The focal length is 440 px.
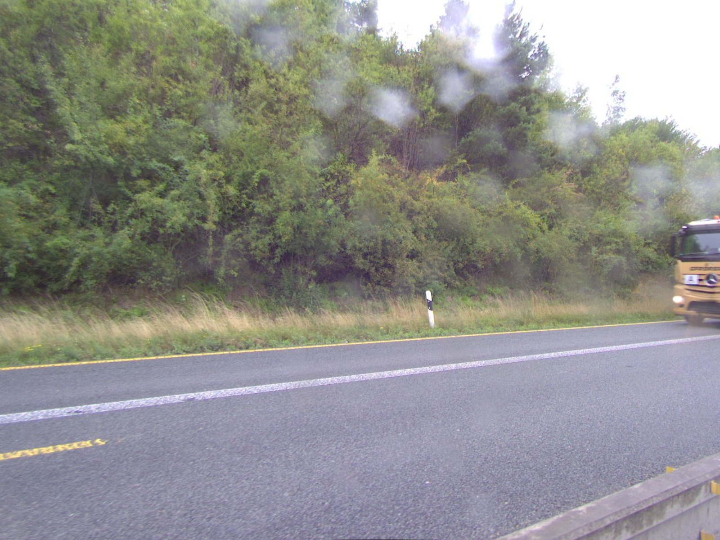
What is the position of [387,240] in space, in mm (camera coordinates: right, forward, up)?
(846, 13573, 886)

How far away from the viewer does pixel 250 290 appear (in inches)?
484

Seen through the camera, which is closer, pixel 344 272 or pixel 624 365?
pixel 624 365

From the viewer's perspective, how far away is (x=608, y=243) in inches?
775

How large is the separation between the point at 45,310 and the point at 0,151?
16.2 feet

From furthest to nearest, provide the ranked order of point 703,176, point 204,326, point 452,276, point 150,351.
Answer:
point 703,176 → point 452,276 → point 204,326 → point 150,351

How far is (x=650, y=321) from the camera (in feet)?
43.5

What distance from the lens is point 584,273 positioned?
19.2 m

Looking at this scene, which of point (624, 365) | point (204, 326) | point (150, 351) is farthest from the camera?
point (204, 326)

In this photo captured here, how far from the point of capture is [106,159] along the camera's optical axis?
10736mm

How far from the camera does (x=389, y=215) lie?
14786mm

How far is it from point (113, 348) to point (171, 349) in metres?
0.90

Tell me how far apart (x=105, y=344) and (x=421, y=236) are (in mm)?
9949

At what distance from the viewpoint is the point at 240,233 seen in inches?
470

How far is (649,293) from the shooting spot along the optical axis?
739 inches

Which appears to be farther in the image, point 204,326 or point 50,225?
point 50,225

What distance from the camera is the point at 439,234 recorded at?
15881 mm

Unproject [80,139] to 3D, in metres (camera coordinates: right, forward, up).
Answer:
(-5.84, 9.65, 2.63)

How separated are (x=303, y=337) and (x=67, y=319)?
15.2ft

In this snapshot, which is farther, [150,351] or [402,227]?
[402,227]

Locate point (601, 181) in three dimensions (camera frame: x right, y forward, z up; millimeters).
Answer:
(14174, 25212, 5013)

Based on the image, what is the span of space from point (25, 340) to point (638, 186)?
1395 inches

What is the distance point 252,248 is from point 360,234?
3.11 meters
